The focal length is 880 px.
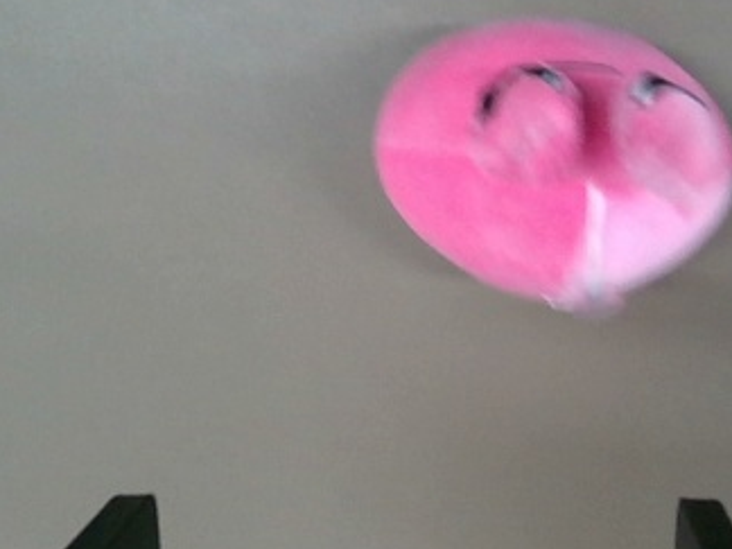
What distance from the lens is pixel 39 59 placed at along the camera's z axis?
556 millimetres

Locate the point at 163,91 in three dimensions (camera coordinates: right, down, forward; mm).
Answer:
(-122, -113, 549)

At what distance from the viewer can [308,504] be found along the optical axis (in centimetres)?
60.5

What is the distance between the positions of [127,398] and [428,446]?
200mm

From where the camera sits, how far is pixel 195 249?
1.877 ft

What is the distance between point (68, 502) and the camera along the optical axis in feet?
2.068

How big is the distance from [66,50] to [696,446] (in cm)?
47.0

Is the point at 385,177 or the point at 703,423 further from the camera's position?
the point at 703,423

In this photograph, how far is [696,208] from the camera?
0.401 meters

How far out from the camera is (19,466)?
62.8 centimetres

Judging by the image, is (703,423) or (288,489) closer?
(703,423)

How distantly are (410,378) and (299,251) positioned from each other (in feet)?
0.355

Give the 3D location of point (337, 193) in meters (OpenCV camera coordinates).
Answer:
(-0.016, -0.051, 0.549)

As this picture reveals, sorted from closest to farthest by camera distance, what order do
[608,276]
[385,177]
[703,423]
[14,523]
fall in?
[608,276], [385,177], [703,423], [14,523]

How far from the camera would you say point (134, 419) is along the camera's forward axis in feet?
1.994

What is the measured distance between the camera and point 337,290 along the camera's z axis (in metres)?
0.565

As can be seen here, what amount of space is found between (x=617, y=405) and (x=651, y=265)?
0.532ft

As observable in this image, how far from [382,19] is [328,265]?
15.6 cm

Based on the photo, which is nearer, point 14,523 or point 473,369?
point 473,369

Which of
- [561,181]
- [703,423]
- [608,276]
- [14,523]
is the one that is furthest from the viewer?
[14,523]

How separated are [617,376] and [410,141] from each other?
0.735 ft

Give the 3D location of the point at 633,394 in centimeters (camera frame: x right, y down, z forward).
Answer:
(17.3, 7.7, 55.4)

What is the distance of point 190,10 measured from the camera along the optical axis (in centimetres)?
53.4
